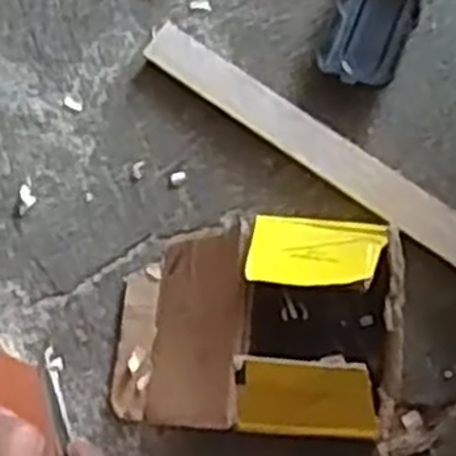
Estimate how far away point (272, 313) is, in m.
0.486
